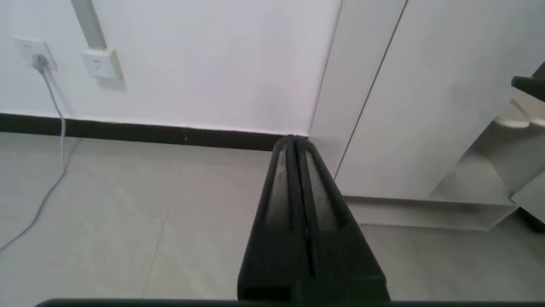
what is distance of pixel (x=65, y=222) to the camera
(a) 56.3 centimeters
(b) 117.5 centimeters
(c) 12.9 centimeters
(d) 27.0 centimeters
(a) 56.3 centimeters
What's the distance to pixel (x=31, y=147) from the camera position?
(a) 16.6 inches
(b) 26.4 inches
(b) 26.4 inches
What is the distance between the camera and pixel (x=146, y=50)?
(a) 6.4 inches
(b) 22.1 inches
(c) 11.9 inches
(b) 22.1 inches
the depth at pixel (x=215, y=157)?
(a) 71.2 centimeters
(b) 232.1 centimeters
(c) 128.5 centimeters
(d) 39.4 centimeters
(a) 71.2 centimeters
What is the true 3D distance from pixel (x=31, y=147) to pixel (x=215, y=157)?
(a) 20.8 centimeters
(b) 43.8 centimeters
(b) 43.8 centimeters
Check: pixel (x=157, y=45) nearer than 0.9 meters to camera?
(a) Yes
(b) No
(a) Yes
